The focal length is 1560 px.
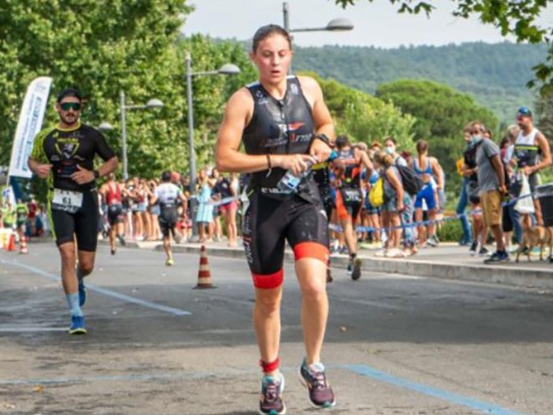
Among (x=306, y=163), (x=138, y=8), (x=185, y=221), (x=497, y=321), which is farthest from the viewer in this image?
(x=138, y=8)

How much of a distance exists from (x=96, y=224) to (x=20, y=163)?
96.5 ft

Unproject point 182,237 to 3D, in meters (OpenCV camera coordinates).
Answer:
(-2.84, 0.92, 47.29)

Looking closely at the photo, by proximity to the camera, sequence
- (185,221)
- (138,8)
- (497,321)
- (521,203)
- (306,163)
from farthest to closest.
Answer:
(138,8)
(185,221)
(521,203)
(497,321)
(306,163)

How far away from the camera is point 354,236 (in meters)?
20.2

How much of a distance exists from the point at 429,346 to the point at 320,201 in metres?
3.13

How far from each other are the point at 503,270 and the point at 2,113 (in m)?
48.6

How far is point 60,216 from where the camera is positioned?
40.2 ft

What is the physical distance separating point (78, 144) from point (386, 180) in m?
11.8

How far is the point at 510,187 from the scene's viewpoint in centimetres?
2059

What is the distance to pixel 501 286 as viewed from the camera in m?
17.4

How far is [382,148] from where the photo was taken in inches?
1026

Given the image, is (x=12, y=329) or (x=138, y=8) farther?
(x=138, y=8)

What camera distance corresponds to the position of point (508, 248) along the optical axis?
884 inches

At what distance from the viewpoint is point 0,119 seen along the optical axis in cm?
6439

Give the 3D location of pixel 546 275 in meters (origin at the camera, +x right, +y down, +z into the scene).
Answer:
(2.91, 0.73, 16.76)

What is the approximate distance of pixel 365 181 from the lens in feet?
88.6

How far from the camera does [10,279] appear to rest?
76.2 feet

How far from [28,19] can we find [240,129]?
2321 inches

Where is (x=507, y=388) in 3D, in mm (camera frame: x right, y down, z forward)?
(1220, 951, 8213)

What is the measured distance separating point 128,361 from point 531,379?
111 inches

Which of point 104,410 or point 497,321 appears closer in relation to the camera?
point 104,410

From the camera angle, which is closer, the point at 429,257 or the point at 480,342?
the point at 480,342
